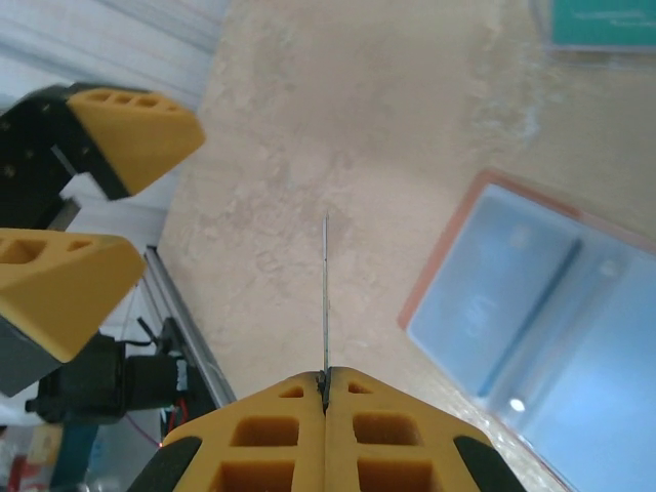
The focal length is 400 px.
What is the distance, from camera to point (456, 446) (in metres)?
0.06

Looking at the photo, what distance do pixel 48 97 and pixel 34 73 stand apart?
484 millimetres

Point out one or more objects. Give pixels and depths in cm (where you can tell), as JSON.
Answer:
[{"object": "wallet", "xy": [533, 309], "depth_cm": 18.2}, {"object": "black card", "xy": [325, 297]}]

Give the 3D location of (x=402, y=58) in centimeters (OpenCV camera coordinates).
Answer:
(5.5, -13.2, 28.8)

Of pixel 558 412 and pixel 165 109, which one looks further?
pixel 165 109

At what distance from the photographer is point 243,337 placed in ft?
1.33

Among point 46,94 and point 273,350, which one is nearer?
point 46,94

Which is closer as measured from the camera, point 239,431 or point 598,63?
point 239,431

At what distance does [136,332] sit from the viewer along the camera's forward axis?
0.71 meters

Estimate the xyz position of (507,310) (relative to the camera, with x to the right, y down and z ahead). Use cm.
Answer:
(8.6, 3.2, 19.1)

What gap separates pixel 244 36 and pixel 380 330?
444 millimetres

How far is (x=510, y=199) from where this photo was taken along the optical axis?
0.654ft

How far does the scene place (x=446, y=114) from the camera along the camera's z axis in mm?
250

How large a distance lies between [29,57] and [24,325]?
608 millimetres

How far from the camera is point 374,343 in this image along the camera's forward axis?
266 millimetres

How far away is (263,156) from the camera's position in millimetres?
430

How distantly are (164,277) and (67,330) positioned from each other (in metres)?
0.54

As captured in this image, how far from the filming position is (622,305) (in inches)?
6.18
